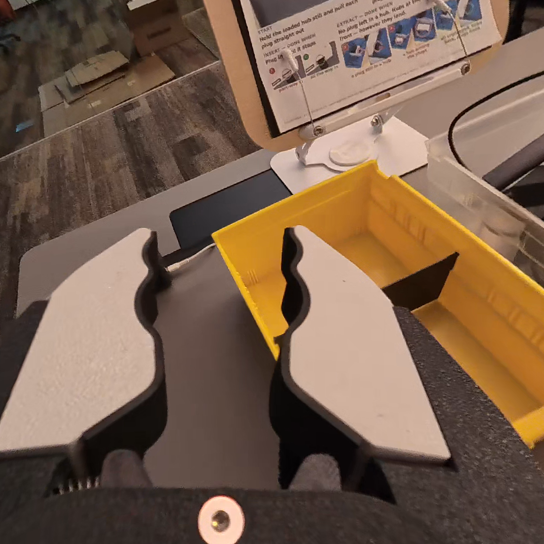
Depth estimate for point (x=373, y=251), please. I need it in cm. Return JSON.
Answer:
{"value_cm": 50.5}
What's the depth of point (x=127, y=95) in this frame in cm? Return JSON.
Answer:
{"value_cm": 262.5}
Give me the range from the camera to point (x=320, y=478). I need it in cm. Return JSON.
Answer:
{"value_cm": 6.0}
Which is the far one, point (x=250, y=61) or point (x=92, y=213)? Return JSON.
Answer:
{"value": "point (x=92, y=213)"}
